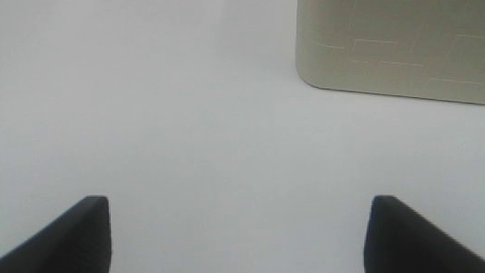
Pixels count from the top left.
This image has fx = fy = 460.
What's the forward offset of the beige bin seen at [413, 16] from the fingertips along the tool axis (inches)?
11.3
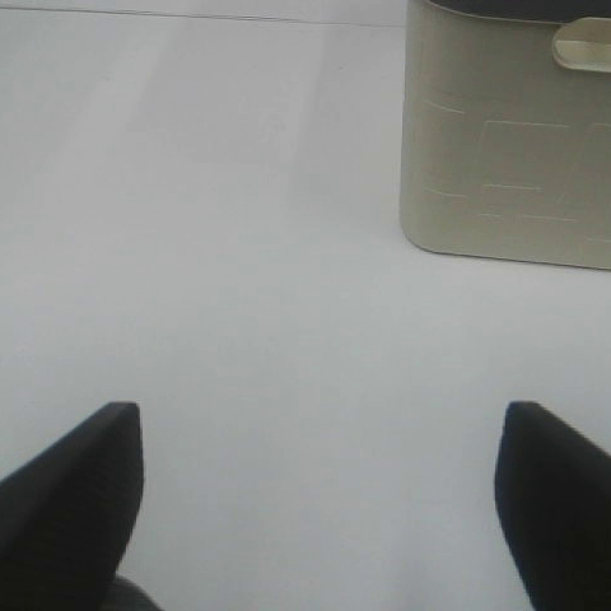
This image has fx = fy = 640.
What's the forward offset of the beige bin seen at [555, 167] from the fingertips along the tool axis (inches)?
11.6
